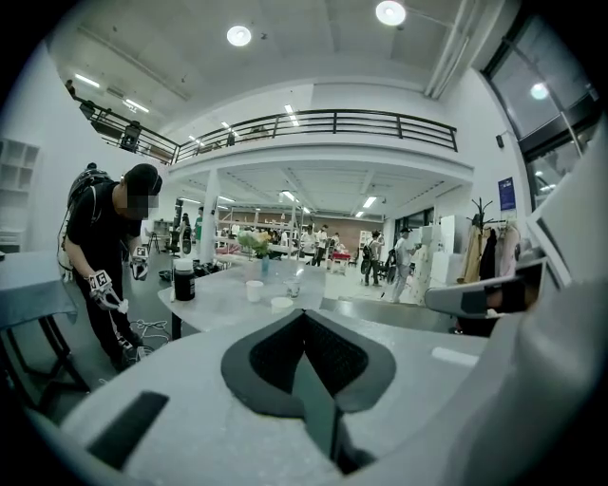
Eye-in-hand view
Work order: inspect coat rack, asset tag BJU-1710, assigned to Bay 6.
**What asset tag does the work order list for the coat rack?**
BJU-1710

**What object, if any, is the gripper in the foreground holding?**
The gripper is not holding any object.

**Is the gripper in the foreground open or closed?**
The gripper appears to be closed, with its fingertips meeting.

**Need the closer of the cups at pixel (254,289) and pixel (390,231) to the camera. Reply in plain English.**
The cups at pixel (254,289) sits closer.

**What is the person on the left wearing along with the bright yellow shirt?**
The shirt is black; a black cap and backpack are also worn.

